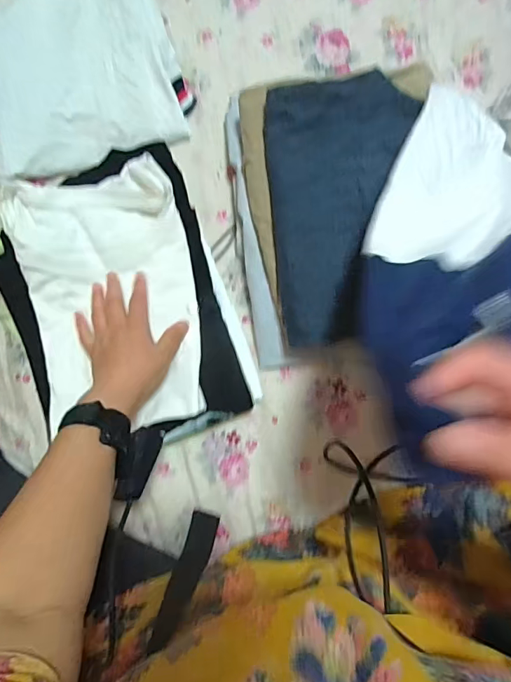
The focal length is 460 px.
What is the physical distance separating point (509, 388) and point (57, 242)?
1.541 feet

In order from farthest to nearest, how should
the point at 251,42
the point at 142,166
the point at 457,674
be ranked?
the point at 251,42 > the point at 142,166 > the point at 457,674

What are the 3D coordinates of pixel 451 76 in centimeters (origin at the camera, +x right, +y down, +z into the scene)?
(24.1, -32.6, 56.5)

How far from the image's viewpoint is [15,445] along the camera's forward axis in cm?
53.7

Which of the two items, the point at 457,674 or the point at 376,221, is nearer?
the point at 457,674

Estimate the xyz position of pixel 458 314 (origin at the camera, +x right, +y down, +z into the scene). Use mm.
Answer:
(123, -16, 277)

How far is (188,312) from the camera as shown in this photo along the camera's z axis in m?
0.532

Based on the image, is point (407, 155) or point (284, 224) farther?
point (284, 224)

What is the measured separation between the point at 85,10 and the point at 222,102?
19.3 centimetres

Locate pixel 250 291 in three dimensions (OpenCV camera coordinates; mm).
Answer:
(-6, -56, 526)

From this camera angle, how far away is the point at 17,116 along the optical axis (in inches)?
20.76

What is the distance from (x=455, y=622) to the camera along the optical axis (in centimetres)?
40.7

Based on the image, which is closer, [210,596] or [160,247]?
[210,596]

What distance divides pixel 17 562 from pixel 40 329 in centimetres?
28.3

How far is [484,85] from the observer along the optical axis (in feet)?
1.869

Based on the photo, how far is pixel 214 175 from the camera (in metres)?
0.558

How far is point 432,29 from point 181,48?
1.032 feet

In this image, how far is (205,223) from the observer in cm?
55.2

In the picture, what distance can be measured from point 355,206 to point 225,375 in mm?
230

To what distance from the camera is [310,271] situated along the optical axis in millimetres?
474

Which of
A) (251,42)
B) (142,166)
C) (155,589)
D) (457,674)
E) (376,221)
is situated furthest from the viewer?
(251,42)

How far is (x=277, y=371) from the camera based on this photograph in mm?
538

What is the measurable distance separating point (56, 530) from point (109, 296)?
10.48 inches
